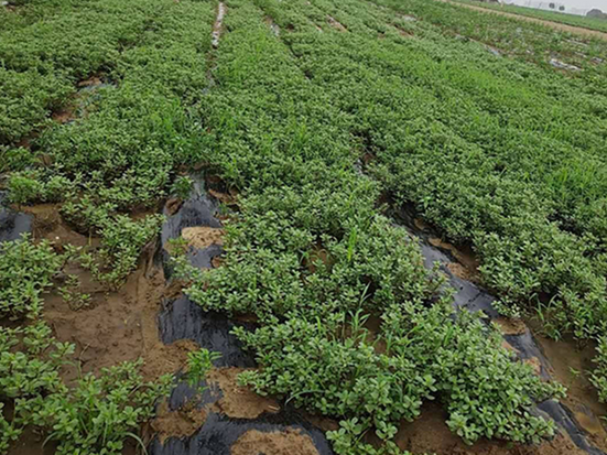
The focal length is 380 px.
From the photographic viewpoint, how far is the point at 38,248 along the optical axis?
13.2 feet

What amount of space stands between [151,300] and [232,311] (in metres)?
0.94

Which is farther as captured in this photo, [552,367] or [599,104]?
[599,104]

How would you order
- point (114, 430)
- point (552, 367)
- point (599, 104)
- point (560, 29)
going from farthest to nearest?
1. point (560, 29)
2. point (599, 104)
3. point (552, 367)
4. point (114, 430)

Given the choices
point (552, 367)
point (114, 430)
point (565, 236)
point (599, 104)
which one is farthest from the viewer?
point (599, 104)

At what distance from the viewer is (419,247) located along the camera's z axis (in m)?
5.08

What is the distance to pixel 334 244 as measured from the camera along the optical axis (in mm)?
4698

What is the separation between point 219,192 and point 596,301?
5.08 m

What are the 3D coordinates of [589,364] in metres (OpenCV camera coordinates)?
(2.93, 1.40, 3.82)

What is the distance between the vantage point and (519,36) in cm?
2209

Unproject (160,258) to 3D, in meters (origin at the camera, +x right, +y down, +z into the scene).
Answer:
(-1.71, 0.37, 4.59)

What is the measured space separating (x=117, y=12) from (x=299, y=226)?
14365 millimetres

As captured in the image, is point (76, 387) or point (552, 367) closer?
point (76, 387)

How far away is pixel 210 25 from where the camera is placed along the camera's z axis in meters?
15.6

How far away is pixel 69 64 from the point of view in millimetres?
9348

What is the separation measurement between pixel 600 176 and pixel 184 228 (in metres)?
7.28

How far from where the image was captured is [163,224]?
5.09 meters

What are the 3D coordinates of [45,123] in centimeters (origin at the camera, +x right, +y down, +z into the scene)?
(-458, -184, 690)

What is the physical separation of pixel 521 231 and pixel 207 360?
4405 mm

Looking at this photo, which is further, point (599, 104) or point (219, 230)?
point (599, 104)

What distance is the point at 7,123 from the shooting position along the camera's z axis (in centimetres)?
630

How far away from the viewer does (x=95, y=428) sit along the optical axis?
260cm

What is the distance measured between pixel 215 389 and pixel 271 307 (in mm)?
919
